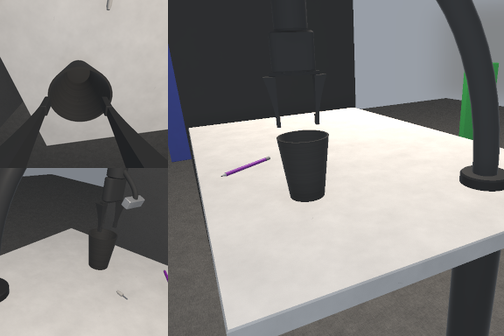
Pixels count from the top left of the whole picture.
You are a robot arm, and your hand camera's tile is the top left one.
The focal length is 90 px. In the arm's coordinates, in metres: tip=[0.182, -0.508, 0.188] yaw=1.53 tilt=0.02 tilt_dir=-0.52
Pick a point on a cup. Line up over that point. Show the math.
Cup: pixel (79, 92)
Spot straight below the gripper: (76, 70)
Error right in the image ~ 0.007 m
Error up in the image ~ -0.042 m
Image right, in the arm's axes = (cos(yaw), sin(yaw)) = (cos(1.53), sin(1.53)) = (0.041, 0.999)
Image up, in the arm's axes = (-sin(yaw), cos(yaw)) = (-0.999, 0.041)
Move = error right * image right + error up * image up = 0.007 * (0.041, 0.999) + (-0.042) * (-0.999, 0.041) = (0.042, 0.005) m
Goal = tip + move = (0.182, -0.508) + (0.042, 0.005) = (0.224, -0.503) m
Distance to move = sqrt(0.042**2 + 0.005**2) = 0.042 m
Lined up to begin with (within 0.02 m)? 0.042 >= 0.02, so no
